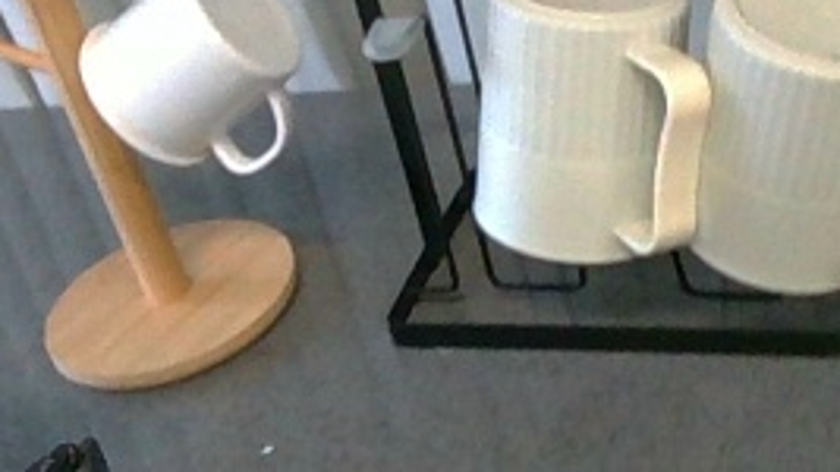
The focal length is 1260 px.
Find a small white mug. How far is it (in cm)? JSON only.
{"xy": [209, 45], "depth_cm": 53.0}
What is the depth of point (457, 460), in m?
0.51
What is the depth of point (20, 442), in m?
0.58
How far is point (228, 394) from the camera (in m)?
0.58
